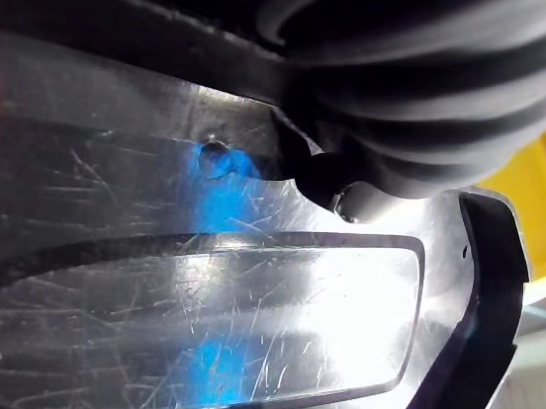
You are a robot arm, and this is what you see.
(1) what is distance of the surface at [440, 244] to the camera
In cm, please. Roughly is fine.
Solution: 15 cm.
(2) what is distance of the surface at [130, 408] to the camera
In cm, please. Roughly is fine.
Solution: 10 cm.
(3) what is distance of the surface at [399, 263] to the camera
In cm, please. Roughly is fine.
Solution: 14 cm.
